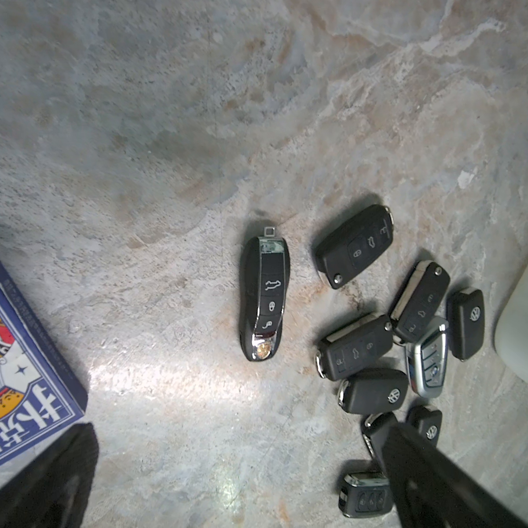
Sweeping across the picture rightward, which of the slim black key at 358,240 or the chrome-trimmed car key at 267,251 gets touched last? The slim black key.
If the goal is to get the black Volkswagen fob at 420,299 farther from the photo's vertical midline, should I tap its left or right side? Left.
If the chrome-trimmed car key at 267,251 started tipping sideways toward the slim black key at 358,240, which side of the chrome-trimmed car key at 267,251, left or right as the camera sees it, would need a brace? Right.
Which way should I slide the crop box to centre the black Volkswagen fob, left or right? Right.
